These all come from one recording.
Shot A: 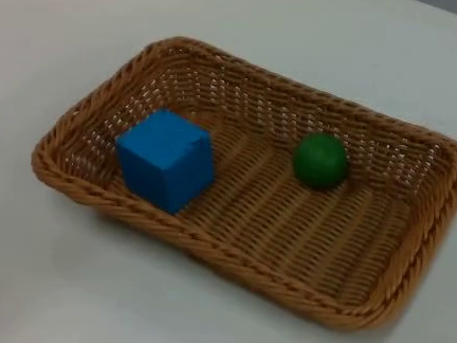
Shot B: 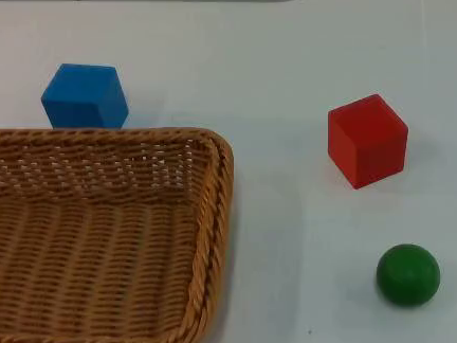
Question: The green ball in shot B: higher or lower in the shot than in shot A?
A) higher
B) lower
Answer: B

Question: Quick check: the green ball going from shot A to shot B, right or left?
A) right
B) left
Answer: A

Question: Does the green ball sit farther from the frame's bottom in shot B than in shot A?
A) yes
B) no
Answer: B

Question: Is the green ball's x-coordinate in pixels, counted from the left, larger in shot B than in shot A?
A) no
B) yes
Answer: B

